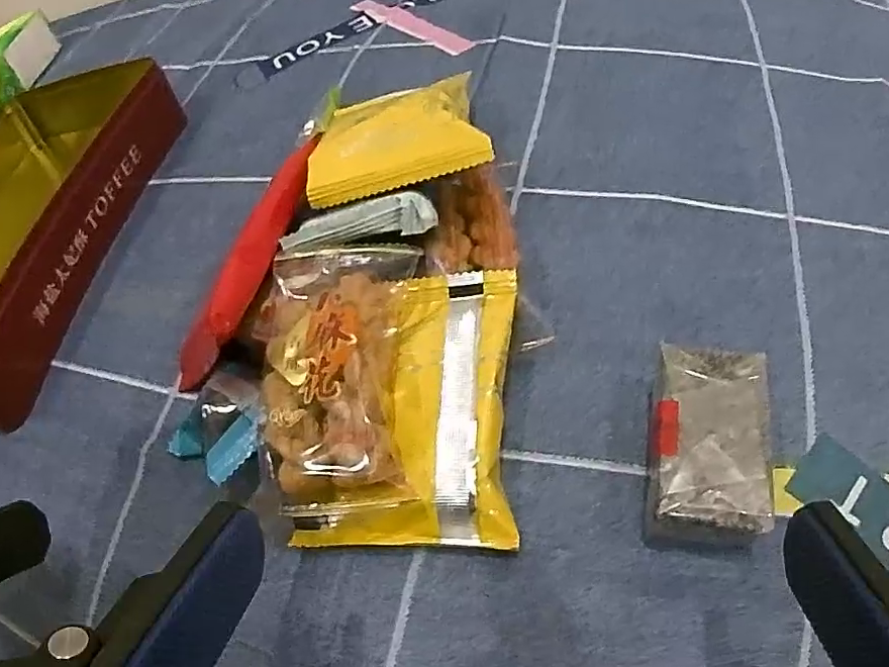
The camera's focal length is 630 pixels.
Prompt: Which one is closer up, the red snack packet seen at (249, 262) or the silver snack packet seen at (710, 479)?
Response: silver snack packet

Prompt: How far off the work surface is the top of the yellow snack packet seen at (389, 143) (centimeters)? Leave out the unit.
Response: 5.1

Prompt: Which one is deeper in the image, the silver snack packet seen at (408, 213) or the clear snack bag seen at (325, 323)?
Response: silver snack packet

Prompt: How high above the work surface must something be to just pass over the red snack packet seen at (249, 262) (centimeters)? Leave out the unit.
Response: 4.0

